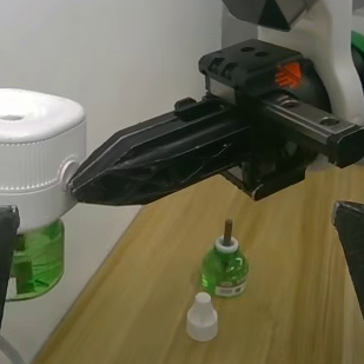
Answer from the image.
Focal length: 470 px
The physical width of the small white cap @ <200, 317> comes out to 1 inch.
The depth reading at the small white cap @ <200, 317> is 15 inches.
